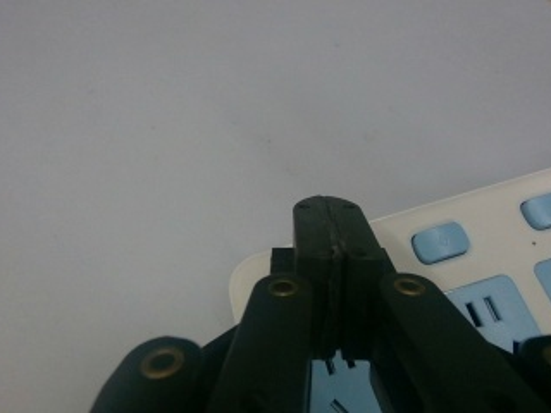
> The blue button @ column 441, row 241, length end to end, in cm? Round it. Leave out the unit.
2
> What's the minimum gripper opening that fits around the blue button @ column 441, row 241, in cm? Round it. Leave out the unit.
1
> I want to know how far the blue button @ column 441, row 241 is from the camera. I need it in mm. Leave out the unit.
126
